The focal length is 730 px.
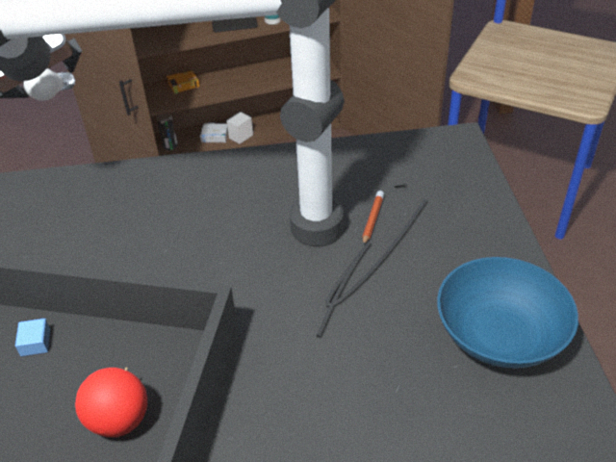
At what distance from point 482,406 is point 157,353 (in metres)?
0.37

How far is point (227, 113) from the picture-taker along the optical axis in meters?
2.74

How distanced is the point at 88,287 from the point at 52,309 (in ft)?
0.26

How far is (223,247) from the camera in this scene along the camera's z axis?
3.193 feet

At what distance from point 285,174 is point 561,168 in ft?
5.54

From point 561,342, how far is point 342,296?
0.848 ft

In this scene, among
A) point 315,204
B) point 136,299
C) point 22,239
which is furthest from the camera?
point 22,239

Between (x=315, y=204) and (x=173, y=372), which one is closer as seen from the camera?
(x=173, y=372)

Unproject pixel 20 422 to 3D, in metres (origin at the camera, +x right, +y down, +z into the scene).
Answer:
(-0.311, 0.207, 0.788)

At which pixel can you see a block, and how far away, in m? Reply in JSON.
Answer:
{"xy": [33, 337], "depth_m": 0.843}

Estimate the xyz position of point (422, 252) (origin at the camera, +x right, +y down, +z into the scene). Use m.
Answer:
(0.149, 0.028, 0.954)

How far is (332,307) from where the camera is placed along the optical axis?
0.89 m

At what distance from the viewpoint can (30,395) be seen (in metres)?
0.81

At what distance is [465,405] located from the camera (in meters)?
0.79

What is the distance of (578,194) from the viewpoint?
2401mm

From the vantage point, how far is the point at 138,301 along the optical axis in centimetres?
85.4

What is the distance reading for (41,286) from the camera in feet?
2.85

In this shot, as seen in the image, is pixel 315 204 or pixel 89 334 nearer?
pixel 89 334
